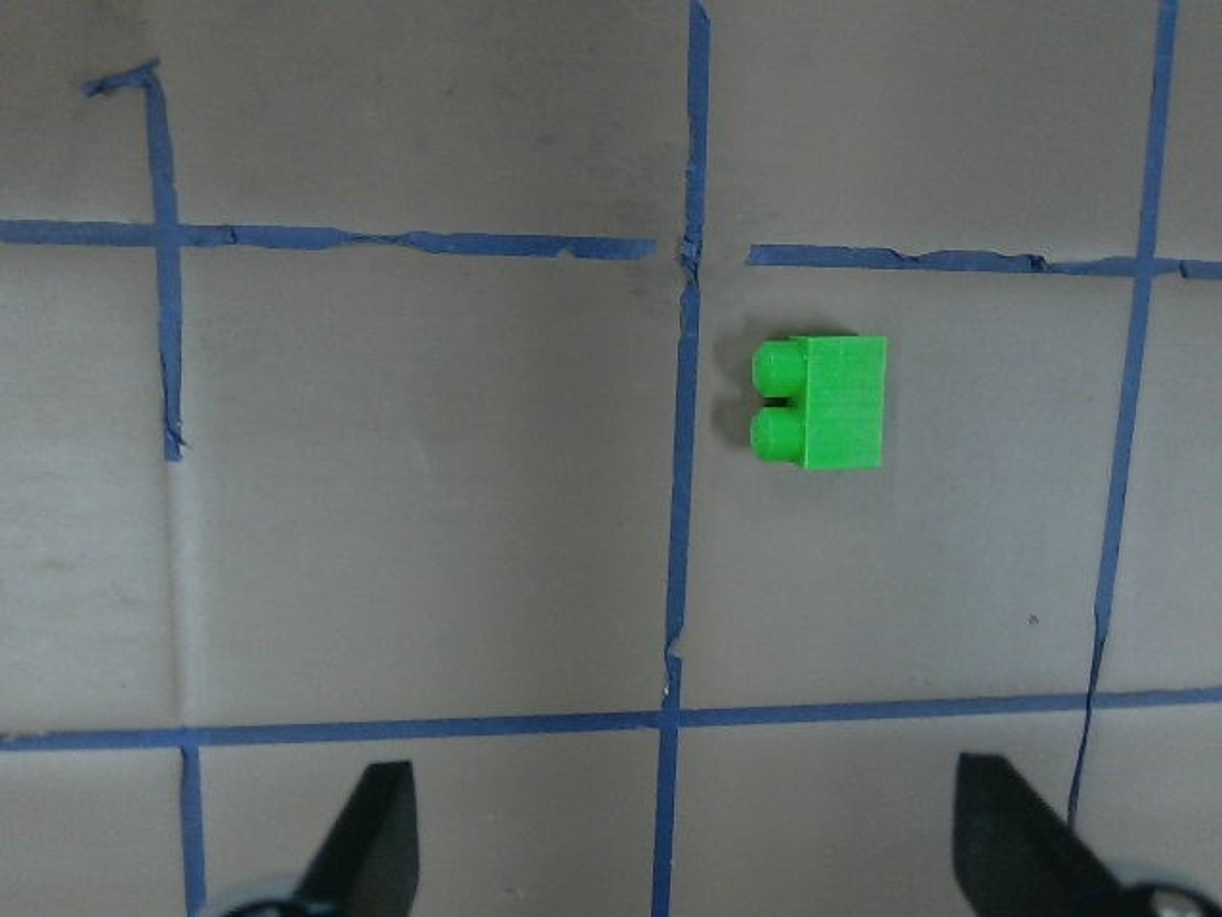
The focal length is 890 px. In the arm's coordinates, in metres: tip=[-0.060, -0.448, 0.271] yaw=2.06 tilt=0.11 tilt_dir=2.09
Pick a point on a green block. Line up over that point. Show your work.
Green block: pixel (825, 428)
Where the gripper would land: (576, 515)
Offset right in the image ≈ 0.114 m
Offset up in the image ≈ 0.042 m
Image right, in the arm's axes = (cos(yaw), sin(yaw)) = (cos(2.06), sin(2.06)) = (-0.470, 0.883)
Image up, in the arm's axes = (-sin(yaw), cos(yaw)) = (-0.883, -0.470)
Move = offset right · image right + offset up · image up = 0.114 · (-0.470, 0.883) + 0.042 · (-0.883, -0.470) = (-0.091, 0.081) m
New position = tip + move = (-0.060, -0.448) + (-0.091, 0.081) = (-0.151, -0.367) m
Length of the move = √((-0.091)² + 0.081²) = 0.122 m
Lined up already (within 0.02 m)? 0.122 ≥ 0.02, so no
